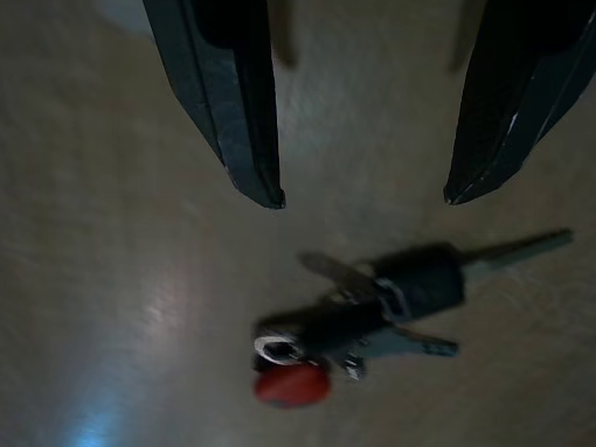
**Is pixel x=264, y=300 more remote from the camera than pixel x=152, y=198? Answer yes or no.**
Yes.

**How far off is the keys near x=383, y=304 from pixel x=251, y=65?**
0.126 meters.

**In terms of depth, which comes first from the camera: the keys near x=383, y=304 or pixel x=458, y=167?**
Pixel x=458, y=167.

**Distance of pixel x=317, y=13 from camera < 0.05 meters? Answer yes or no.**
No.

**Estimate the distance from the camera to pixel x=508, y=322.**
0.203 meters.

**Is pixel x=28, y=371 at a shallower depth than pixel x=251, y=65? Answer yes or no.**
No.

